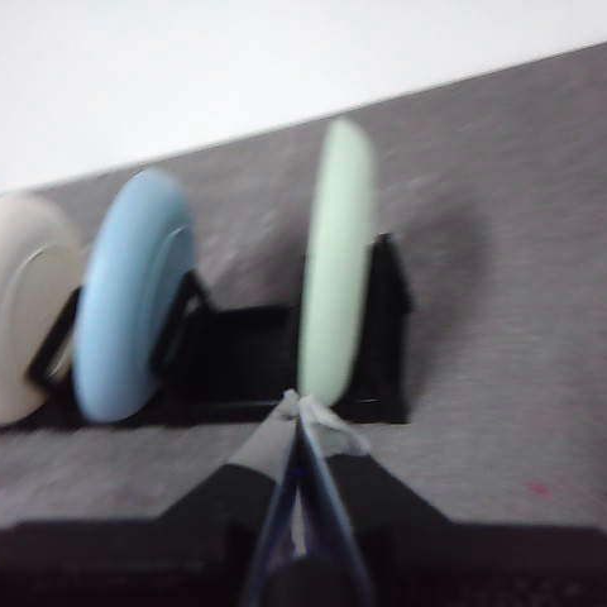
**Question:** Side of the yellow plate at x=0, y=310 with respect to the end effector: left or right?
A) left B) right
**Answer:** A

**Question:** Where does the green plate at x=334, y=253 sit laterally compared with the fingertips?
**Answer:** Right by 0.019 meters.

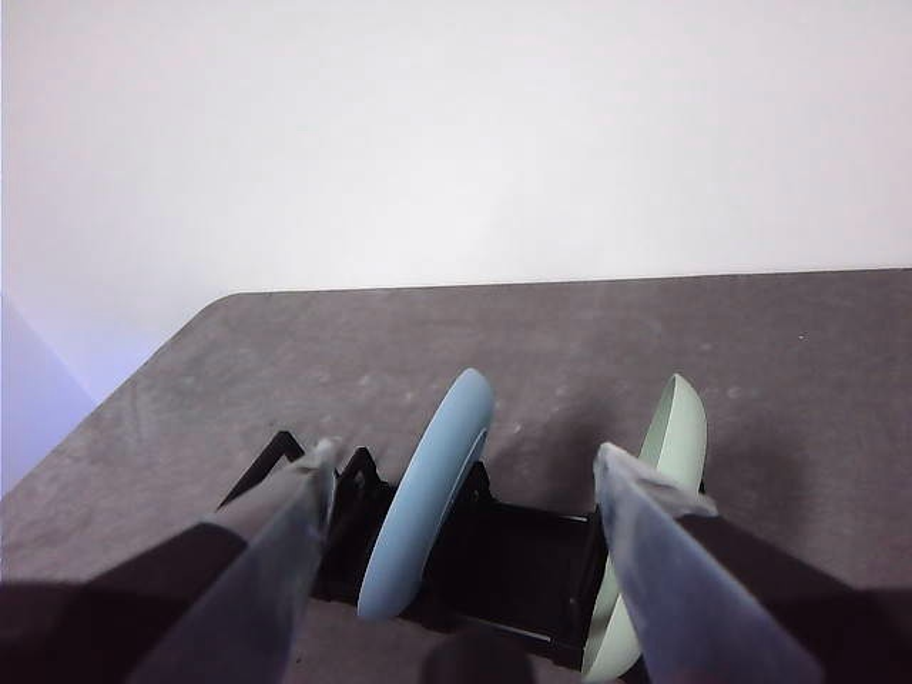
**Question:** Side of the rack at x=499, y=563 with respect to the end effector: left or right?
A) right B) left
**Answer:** A

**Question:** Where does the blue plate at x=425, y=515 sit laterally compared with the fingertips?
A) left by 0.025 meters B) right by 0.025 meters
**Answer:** A

